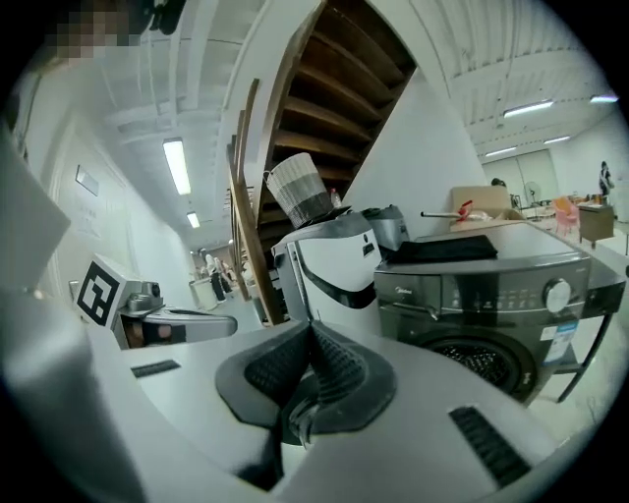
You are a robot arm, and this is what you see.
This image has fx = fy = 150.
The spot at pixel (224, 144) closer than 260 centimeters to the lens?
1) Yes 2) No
1) Yes

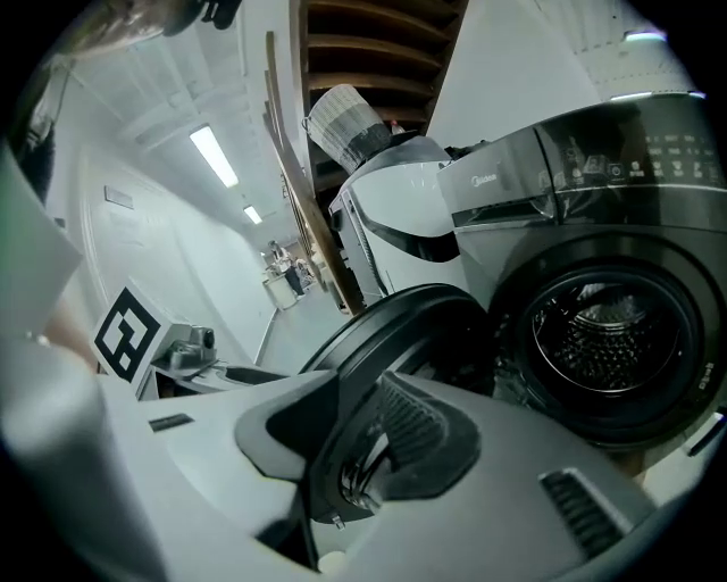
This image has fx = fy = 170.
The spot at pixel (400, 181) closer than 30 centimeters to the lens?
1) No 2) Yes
1) No

